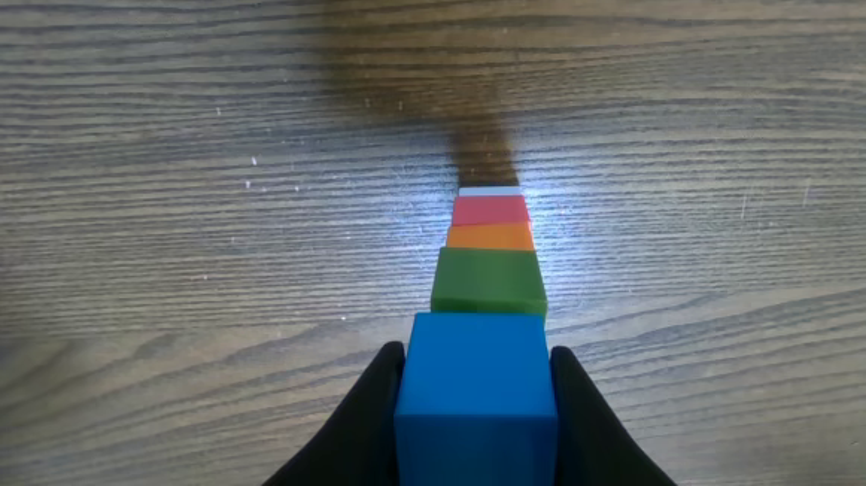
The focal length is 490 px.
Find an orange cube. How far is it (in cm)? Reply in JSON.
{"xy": [504, 234], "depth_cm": 13.7}
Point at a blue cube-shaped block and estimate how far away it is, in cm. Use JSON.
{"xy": [474, 416], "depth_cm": 7.3}
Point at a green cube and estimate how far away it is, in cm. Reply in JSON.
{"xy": [488, 282], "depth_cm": 11.2}
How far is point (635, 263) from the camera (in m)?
0.219
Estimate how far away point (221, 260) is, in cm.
21.7
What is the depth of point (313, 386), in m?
0.242
